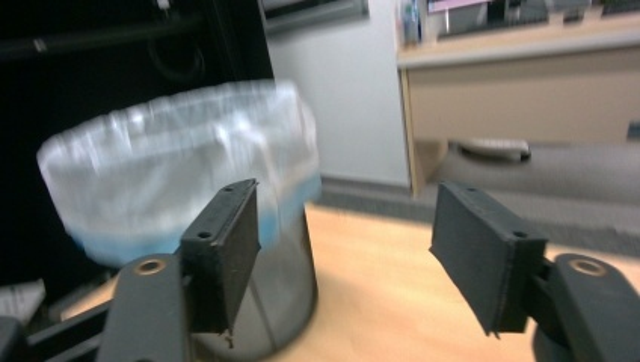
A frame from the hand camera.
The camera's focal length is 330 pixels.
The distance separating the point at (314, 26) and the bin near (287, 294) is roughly 1482 mm.
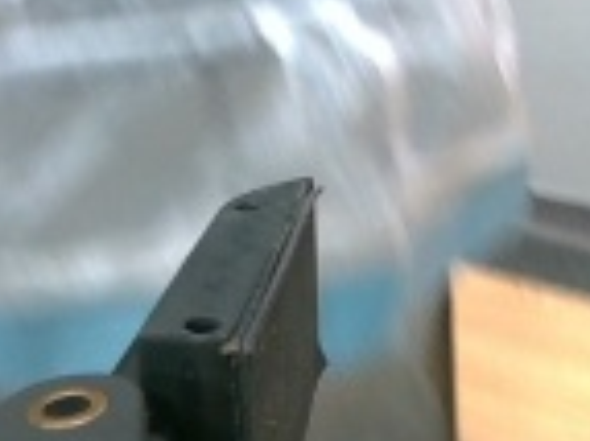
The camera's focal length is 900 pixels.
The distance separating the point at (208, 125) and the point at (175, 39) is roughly 23 mm.
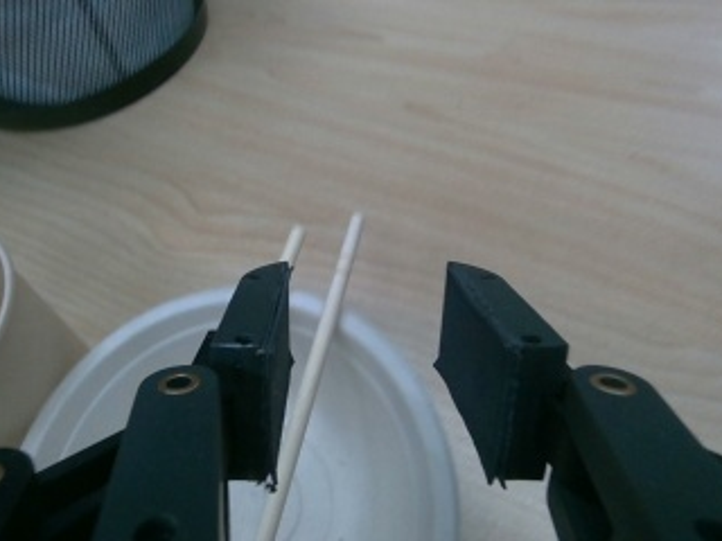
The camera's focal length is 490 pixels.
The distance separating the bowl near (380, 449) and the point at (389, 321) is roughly 58 mm.
